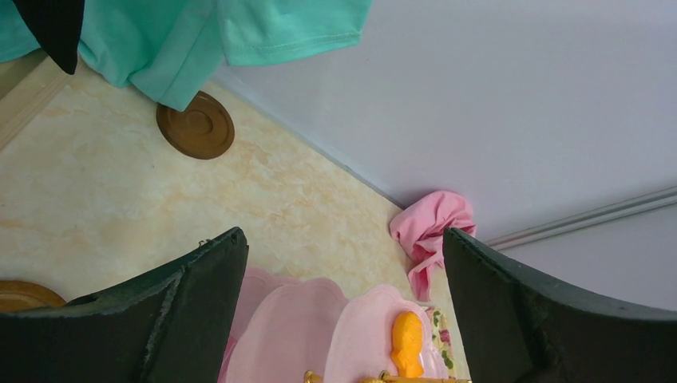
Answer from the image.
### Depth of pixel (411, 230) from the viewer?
730 millimetres

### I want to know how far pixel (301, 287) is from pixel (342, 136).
380 millimetres

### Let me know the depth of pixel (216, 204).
474 millimetres

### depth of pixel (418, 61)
537 millimetres

